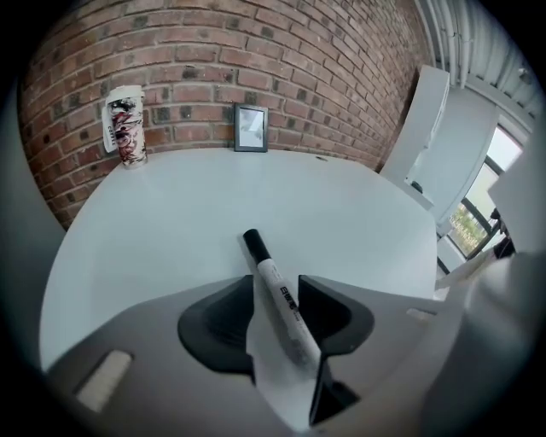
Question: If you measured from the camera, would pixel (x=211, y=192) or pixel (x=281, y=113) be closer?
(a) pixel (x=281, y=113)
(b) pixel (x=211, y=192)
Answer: b

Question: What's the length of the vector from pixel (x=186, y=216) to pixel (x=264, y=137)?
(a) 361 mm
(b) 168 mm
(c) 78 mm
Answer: a

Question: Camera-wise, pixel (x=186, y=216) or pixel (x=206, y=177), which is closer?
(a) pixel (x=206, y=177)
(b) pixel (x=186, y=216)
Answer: b

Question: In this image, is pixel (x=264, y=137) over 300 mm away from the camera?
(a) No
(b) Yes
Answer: b

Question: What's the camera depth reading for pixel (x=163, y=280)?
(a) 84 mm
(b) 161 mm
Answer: a

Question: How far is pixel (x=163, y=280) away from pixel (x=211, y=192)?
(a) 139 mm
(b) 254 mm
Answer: a

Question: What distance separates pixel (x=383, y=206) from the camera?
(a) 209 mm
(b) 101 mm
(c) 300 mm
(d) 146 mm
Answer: c

